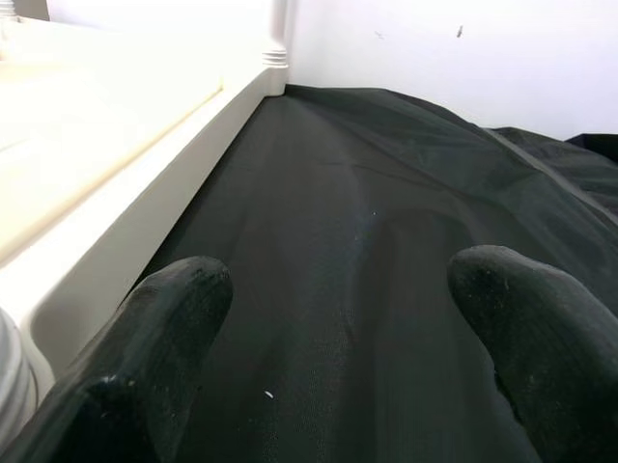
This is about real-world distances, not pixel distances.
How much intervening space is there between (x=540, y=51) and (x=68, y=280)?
57.7cm

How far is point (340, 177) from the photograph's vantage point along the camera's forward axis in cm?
27.0

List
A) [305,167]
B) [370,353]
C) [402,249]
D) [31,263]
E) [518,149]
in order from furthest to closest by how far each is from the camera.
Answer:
[518,149], [305,167], [402,249], [370,353], [31,263]

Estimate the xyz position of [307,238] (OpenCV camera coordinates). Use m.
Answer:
(-0.001, 0.007, 0.205)

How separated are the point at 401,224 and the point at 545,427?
16.2 centimetres

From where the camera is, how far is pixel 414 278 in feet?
0.619

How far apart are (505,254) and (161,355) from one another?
0.071 metres

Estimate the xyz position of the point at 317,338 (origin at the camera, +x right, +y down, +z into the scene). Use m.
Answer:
(0.003, 0.044, 0.151)

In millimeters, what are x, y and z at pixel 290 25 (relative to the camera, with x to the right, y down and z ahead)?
(-25, -256, 495)

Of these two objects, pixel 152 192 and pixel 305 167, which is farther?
pixel 305 167

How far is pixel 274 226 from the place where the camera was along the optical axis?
0.696 feet

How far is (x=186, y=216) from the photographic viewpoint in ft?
0.688

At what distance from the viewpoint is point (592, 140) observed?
0.503m

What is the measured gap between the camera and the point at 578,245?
9.26 inches

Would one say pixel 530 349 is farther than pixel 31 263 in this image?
No

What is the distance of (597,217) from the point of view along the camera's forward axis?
0.882ft

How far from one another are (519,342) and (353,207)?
6.44 inches

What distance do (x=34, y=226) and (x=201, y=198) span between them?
0.357 feet

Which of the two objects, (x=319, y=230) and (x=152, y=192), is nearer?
(x=152, y=192)

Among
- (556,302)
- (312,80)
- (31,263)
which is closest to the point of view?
(556,302)

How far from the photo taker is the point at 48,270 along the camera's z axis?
0.358 ft

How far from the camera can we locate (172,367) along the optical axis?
69 mm

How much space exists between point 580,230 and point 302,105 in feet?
1.003
